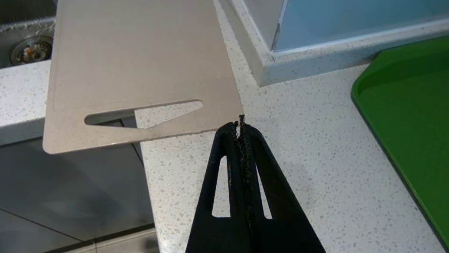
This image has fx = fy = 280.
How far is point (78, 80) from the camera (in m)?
0.370
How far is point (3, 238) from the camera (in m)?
0.764
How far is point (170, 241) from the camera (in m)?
0.282
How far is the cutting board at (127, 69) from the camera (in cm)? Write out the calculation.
Real size: about 24.7 cm
Edge pixels: (50, 69), (231, 69)
Apparent size = 231 - 50 = 181 px
Distance = focal length * real size / apparent size = 280 * 24.7 / 181 = 38.2 cm
